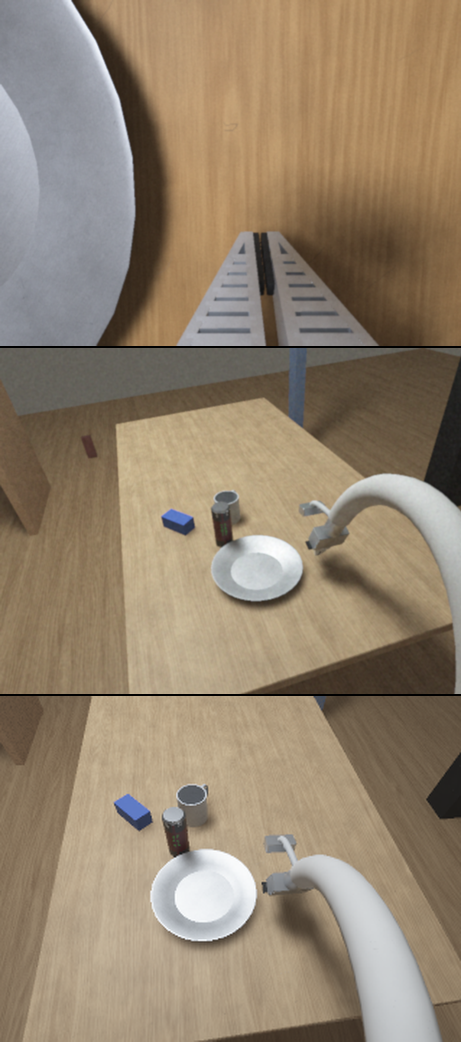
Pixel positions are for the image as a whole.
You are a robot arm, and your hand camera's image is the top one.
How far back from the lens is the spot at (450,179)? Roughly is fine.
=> 127 millimeters
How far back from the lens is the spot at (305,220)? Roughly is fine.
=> 133 millimeters
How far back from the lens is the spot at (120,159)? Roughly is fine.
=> 111 millimeters
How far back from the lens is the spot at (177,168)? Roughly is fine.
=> 134 millimeters
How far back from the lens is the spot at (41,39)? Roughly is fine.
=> 114 millimeters
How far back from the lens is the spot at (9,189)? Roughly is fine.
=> 136 millimeters
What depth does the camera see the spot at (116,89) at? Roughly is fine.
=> 131 millimeters
